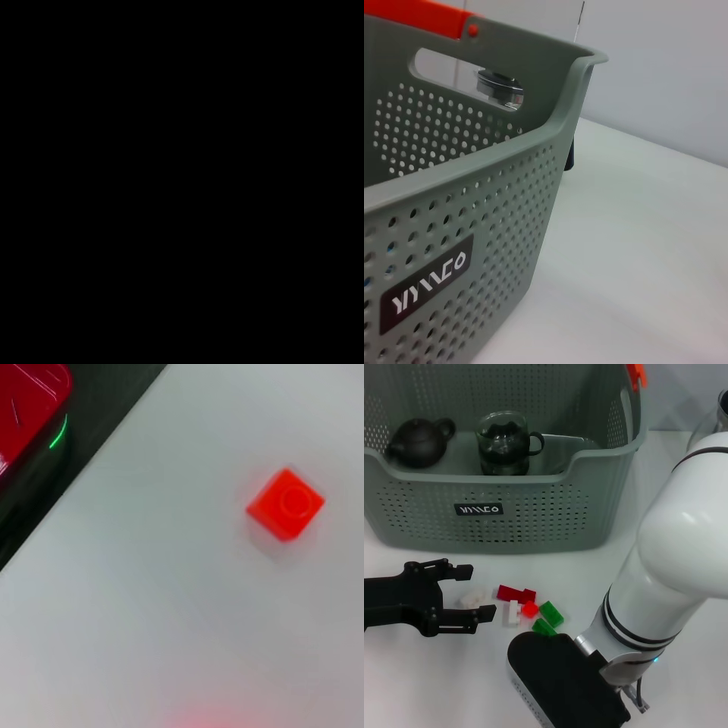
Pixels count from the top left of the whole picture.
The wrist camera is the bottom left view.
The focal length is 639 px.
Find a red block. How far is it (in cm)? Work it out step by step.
Position in the image: (285, 504)
Edges: (267, 529), (305, 482)
Size in pixels = sqrt((305 - 267)^2 + (529 - 482)^2) = 60 px
True size ≈ 1.8 cm
Distance = focal length * true size / size in pixels = 639 * 1.8 / 60 = 19.2 cm
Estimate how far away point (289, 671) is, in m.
0.186
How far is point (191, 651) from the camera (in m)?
0.185
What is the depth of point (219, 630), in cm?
18.7
